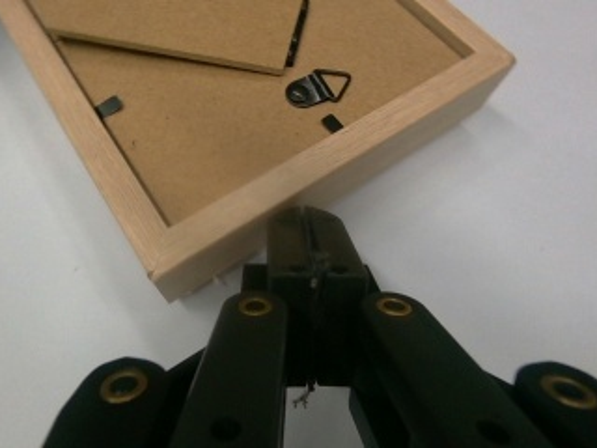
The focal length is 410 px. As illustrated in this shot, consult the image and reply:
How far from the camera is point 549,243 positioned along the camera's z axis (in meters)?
0.135

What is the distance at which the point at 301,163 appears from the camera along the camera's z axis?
0.293 feet

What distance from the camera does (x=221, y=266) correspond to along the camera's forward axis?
3.73 inches

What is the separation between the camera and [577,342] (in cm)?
12.3

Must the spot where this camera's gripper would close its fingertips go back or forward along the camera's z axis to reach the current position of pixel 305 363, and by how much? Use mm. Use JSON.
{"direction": "back", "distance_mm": 39}

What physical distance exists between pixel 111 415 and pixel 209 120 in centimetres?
6.9

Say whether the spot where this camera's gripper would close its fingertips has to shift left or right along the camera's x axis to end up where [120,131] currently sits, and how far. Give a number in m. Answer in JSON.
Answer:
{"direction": "left", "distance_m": 0.041}

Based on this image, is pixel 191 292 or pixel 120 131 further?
pixel 191 292

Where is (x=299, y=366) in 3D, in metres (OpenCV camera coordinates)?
(0.000, 0.026, 0.074)

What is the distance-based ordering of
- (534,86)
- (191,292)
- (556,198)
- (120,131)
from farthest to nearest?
(534,86) → (556,198) → (191,292) → (120,131)

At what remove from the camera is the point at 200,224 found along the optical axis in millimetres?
80

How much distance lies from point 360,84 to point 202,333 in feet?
0.261

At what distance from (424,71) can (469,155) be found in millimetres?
35

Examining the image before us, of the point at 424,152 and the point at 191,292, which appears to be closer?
the point at 191,292

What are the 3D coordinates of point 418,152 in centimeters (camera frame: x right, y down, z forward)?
(4.1, -2.5, 14.4)

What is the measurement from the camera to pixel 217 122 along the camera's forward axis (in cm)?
9.7

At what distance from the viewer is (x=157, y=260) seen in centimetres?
7.7

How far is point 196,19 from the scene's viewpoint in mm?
118

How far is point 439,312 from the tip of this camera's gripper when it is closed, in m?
0.047

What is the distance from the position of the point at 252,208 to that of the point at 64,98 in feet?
0.177

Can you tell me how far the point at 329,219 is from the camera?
0.290 feet

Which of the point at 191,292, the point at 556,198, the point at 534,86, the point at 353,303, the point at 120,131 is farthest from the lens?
the point at 534,86

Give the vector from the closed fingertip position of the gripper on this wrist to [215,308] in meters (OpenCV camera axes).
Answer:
(-0.022, 0.018, 0.001)

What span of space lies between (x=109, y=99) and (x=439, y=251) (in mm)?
104

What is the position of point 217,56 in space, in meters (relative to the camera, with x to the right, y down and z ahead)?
(-0.021, -0.043, 0.103)

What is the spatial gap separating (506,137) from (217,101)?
10.7 cm

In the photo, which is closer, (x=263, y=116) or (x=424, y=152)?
(x=263, y=116)
